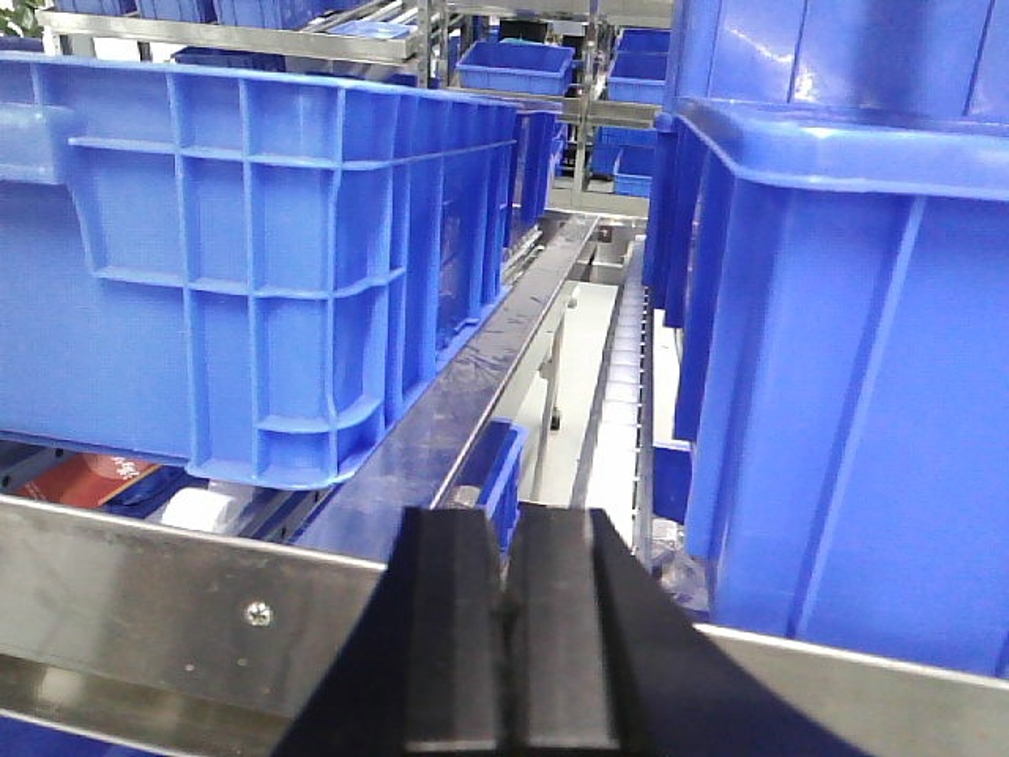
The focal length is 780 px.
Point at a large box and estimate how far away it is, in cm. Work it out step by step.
Pixel: (284, 253)
Endpoints: (221, 478), (261, 73)
Size in pixels = √((261 − 221)² + (478 − 73)²) = 407 px
Actual size ≈ 15.9 cm
Distance from the camera = focal length × actual size / size in pixels = 780 × 15.9 / 407 = 30.5 cm
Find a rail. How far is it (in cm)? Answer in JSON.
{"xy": [144, 601], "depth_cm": 26.2}
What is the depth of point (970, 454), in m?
0.23
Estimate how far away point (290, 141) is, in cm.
27.8
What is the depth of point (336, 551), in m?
0.27
